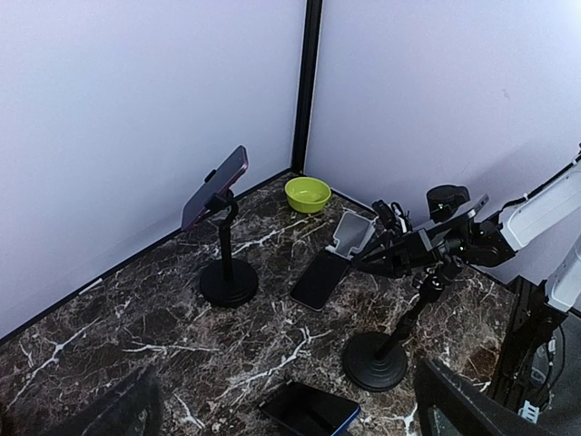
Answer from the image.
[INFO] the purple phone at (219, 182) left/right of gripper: left
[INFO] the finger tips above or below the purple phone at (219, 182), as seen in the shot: below
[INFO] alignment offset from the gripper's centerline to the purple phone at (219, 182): left 9.7 centimetres, down 4.3 centimetres
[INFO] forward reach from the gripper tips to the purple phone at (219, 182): 36.1 centimetres
